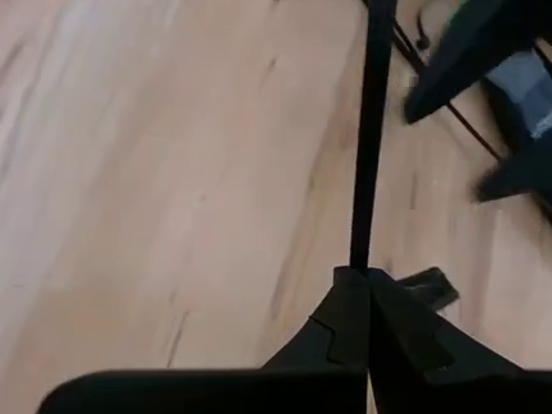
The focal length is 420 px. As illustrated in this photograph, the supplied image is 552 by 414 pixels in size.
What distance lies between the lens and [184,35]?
0.21 m

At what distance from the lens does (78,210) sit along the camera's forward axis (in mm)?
177

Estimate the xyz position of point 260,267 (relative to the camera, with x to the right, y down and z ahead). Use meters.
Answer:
(-0.007, 0.029, 0.198)

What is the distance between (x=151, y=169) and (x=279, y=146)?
6.3 centimetres

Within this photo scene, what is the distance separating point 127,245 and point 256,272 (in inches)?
2.23

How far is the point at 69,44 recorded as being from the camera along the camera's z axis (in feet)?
0.62

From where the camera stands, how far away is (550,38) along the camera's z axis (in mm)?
323

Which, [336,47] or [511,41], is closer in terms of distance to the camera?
[511,41]

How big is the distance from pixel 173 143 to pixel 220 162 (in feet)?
0.07

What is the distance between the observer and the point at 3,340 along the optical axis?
0.524ft

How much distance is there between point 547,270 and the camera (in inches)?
10.58

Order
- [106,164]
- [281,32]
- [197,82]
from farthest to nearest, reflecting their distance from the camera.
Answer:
[281,32]
[197,82]
[106,164]

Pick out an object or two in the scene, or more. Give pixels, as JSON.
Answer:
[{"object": "thin stiff black strip", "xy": [364, 137]}]

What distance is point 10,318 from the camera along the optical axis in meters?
0.16

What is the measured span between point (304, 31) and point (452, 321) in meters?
0.19

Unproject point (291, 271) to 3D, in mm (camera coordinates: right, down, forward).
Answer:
(8, 32, 204)

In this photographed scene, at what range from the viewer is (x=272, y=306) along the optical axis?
197 mm

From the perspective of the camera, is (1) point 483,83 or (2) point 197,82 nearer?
(2) point 197,82
